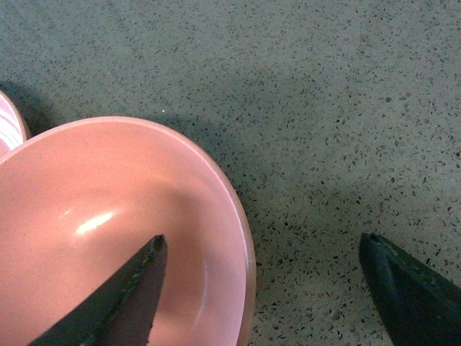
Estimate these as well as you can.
**Question:** What move in the gripper's own frame would carry the fingertips to the plate at (8, 122)? Round it.
**Answer:** left 16 cm, up 1 cm and forward 10 cm

**Question:** Is the deep pink bowl at (87, 209) left or right of the gripper, and by how much? Round it.
**Answer:** left 9 cm

**Question:** how far is the deep pink bowl at (87, 209) in front of gripper along the direction its pointing
Round it.
**Answer:** 5 cm

